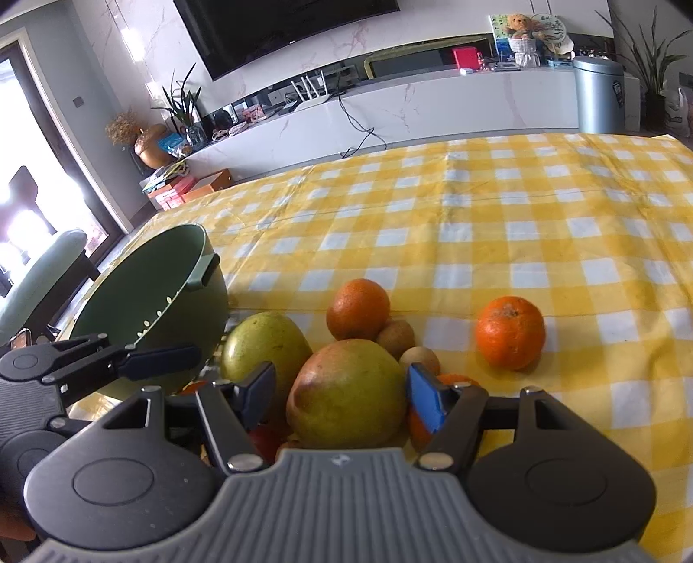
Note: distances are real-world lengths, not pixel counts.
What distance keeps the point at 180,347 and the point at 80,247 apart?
88.0 cm

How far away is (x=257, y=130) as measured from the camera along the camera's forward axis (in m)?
1.688

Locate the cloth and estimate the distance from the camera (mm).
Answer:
(519, 224), 262 mm

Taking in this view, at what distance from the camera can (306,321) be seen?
27.0 cm

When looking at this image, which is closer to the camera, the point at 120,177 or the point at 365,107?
the point at 365,107

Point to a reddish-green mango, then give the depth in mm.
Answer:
(348, 405), 147 mm

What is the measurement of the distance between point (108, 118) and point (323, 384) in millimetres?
3074

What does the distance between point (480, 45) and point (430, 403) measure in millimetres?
1889

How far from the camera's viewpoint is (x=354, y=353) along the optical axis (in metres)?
0.162

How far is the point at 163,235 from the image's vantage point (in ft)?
1.075

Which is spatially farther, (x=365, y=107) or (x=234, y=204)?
(x=365, y=107)

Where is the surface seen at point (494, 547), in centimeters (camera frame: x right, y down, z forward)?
(2.2, 3.7, 3.3)

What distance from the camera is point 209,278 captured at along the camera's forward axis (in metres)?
0.224

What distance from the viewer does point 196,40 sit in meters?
1.410

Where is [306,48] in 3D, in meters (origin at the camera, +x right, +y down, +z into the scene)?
(-0.202, -1.390, 1.472)

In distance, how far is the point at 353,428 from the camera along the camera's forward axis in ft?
0.480

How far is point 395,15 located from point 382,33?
5.26 inches

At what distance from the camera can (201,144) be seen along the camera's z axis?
1.953m

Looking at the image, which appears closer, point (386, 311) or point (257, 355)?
point (257, 355)
